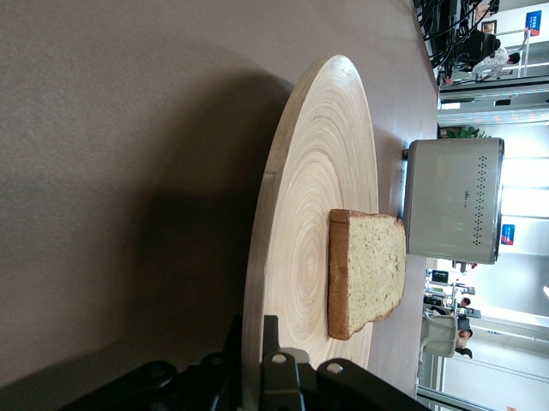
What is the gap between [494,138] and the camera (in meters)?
0.61

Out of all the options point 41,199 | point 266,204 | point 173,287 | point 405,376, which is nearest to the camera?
point 41,199

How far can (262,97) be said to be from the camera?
0.754 ft

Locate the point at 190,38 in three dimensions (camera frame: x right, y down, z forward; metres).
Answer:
(-0.045, -0.087, 0.169)

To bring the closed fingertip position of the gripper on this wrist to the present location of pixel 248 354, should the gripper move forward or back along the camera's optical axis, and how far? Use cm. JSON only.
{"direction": "back", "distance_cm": 4.0}

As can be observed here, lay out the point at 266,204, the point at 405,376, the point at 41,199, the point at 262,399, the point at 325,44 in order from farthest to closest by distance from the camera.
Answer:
the point at 405,376 → the point at 325,44 → the point at 266,204 → the point at 41,199 → the point at 262,399

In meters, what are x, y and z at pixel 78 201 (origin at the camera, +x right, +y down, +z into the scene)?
(-0.076, -0.003, 0.126)

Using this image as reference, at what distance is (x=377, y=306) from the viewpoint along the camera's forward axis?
335 millimetres

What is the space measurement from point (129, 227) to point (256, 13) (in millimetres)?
163

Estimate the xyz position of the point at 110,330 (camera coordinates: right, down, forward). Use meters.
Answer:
(-0.071, 0.052, 0.140)

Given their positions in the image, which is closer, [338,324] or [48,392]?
[48,392]

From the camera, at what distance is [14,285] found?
10.9 centimetres

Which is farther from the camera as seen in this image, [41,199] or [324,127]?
[324,127]

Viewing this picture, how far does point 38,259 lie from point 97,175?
37 mm

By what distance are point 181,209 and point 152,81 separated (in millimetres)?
62

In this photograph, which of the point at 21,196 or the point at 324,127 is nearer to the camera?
the point at 21,196

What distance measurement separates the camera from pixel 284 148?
156 mm

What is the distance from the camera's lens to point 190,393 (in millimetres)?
98

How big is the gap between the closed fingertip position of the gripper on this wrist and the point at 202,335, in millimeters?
43

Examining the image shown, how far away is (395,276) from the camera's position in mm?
368

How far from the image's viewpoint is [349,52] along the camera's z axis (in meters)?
0.38

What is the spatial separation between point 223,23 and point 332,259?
20.3 centimetres

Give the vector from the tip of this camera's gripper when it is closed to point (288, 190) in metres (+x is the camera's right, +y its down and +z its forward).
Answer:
(0.018, -0.074, 0.052)

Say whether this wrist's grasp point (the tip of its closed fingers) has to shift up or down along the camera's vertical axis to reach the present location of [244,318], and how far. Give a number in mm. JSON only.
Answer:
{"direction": "up", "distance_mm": 19}

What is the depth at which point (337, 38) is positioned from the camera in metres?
0.34

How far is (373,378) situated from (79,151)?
0.431 feet
